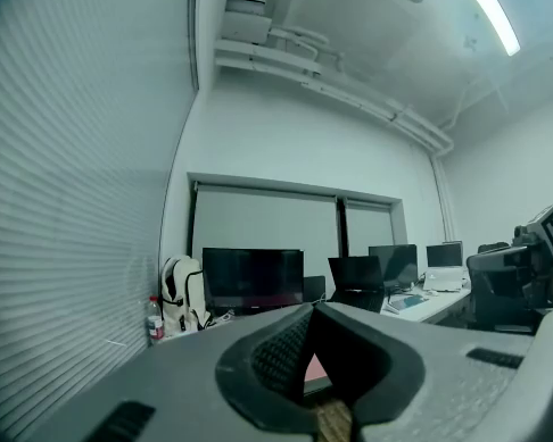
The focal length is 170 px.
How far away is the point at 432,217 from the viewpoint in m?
1.827

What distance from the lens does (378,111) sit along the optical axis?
1588 millimetres

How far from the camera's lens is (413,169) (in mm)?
1899

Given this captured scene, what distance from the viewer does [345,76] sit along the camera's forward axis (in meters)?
1.260

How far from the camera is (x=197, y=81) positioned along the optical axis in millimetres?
1024

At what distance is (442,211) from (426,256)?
95.5cm

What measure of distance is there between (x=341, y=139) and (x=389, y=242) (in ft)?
4.424

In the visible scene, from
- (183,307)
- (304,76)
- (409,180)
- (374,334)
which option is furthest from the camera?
(409,180)

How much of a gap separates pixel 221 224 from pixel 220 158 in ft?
1.723

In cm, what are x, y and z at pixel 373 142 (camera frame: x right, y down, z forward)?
(116.7, -98.5, 178.5)

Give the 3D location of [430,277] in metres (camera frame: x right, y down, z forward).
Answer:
(1.458, 0.569, 1.206)

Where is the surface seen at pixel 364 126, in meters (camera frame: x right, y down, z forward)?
(1.066, -1.204, 1.805)

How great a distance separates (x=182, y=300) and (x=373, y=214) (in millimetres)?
1947

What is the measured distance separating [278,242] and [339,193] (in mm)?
782

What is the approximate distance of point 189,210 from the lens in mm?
1421

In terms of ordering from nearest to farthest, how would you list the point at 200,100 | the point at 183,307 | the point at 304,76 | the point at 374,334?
the point at 374,334, the point at 183,307, the point at 200,100, the point at 304,76

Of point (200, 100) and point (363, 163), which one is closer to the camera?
point (200, 100)

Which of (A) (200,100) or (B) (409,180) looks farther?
(B) (409,180)

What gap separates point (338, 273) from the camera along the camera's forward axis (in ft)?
3.540

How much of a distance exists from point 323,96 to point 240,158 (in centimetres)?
136.3

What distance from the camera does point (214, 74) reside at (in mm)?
1347

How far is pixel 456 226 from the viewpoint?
1.838m

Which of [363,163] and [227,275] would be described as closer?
[227,275]
